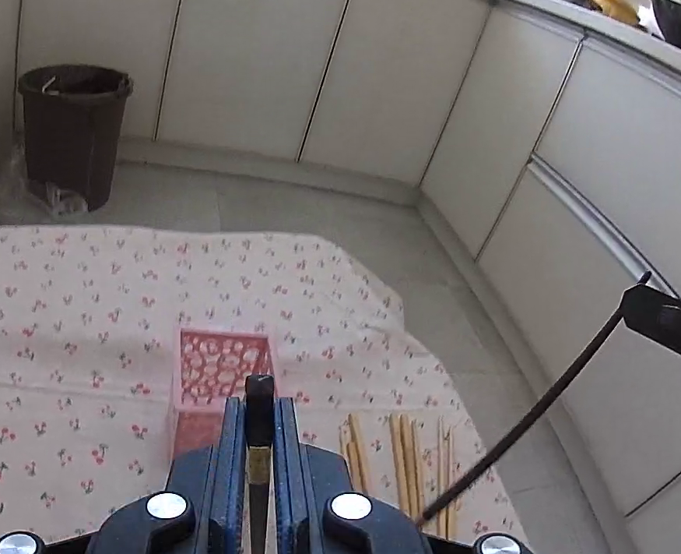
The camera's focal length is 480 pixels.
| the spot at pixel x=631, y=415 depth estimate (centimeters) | 73.0 |
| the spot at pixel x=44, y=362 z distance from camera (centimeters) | 36.9 |
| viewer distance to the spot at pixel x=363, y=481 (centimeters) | 39.6 |
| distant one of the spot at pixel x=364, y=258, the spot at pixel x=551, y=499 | spot at pixel x=364, y=258 |
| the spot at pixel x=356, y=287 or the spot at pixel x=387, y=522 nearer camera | spot at pixel x=387, y=522 |
